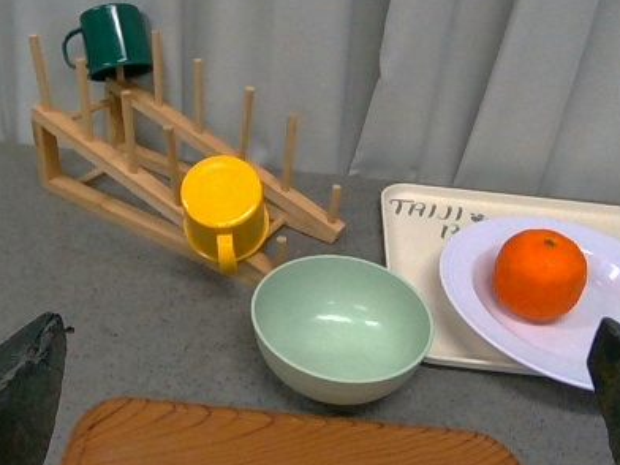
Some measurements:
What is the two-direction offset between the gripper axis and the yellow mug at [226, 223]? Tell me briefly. You'd move 0.039 meters left and 0.187 meters down.
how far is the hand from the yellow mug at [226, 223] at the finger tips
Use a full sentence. Measured from the fingertips, the yellow mug at [226, 223] is 0.406 meters away.
